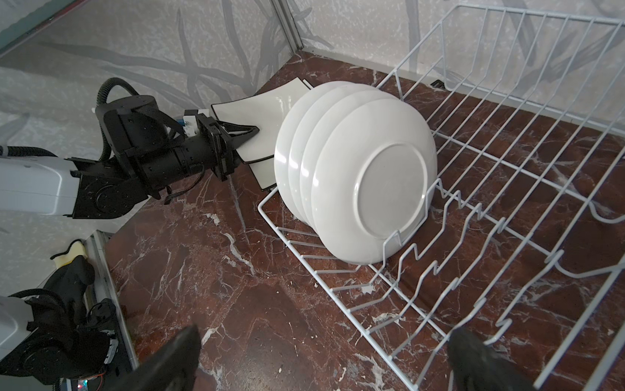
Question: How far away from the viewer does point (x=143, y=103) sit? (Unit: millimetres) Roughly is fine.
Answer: About 346 mm.

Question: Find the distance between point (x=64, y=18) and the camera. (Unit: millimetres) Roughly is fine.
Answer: About 471 mm.

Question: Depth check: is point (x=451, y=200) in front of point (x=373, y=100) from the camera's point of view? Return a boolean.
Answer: False

